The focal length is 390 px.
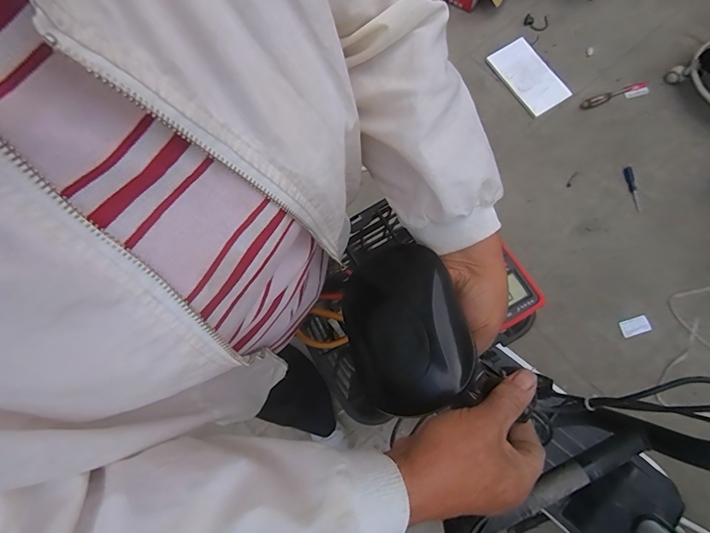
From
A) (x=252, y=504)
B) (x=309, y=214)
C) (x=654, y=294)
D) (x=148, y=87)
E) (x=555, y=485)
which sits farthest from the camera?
(x=654, y=294)

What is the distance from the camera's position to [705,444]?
1.034 ft

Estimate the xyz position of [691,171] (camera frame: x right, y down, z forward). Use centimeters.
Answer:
(124.2, -35.2, 144.5)

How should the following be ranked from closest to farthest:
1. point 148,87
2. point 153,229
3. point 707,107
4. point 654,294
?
point 148,87 → point 153,229 → point 654,294 → point 707,107

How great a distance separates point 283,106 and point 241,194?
0.05 metres

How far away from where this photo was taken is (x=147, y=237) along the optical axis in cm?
17.2

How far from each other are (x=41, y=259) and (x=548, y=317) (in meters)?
1.41

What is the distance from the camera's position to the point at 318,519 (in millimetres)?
198

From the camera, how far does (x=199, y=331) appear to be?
194 mm

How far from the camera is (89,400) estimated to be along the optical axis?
17.5cm

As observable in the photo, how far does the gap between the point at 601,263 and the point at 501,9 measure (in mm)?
1089

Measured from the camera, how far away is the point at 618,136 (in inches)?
58.48

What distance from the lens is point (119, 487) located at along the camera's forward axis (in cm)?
19.8

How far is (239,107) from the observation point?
0.579 feet

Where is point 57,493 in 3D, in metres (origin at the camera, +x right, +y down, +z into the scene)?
(-0.144, 0.109, 0.189)

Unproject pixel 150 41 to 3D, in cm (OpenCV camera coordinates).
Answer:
(-7.6, -8.4, 14.6)

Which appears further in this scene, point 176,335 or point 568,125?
point 568,125

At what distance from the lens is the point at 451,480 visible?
23.5 cm

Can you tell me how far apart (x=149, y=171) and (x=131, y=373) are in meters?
0.09

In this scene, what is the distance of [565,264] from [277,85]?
141.8cm

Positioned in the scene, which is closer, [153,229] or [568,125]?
[153,229]

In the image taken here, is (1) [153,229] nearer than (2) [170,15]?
No

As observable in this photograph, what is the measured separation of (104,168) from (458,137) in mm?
242
